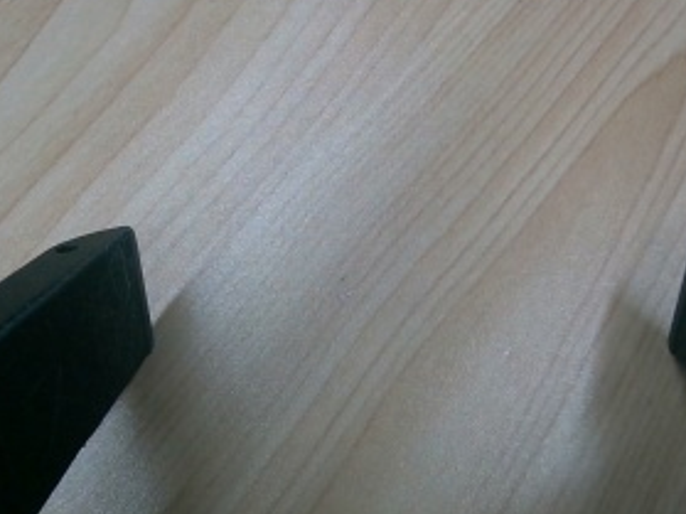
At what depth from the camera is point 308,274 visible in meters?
0.101

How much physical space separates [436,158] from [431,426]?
0.175ft

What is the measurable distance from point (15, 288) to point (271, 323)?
4.2 centimetres

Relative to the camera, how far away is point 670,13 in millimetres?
122

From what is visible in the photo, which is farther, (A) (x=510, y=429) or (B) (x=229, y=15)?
(B) (x=229, y=15)

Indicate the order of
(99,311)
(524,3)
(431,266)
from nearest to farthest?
(99,311), (431,266), (524,3)

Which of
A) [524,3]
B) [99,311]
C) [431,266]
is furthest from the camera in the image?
[524,3]

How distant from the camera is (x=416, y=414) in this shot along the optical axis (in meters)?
0.091

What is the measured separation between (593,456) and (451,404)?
0.082 ft

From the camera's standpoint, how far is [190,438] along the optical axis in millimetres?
91

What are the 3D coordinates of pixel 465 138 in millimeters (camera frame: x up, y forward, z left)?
(25, 111, -26)

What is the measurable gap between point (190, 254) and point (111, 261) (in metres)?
0.027

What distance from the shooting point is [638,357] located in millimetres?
92

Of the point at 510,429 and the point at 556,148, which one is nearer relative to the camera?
the point at 510,429

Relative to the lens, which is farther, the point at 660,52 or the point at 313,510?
the point at 660,52

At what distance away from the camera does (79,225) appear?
0.353 ft

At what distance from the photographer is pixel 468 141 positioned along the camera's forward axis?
111 mm

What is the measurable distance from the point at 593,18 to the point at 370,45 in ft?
0.176

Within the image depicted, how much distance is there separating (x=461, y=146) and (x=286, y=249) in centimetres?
4.2

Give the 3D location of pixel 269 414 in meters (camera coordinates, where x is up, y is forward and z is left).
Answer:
(-0.027, 0.092, 0.012)

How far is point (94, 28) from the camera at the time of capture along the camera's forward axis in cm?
12.7

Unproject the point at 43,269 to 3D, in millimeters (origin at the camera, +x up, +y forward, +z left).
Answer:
(-2, 72, 39)

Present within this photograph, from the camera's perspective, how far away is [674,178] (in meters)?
0.105
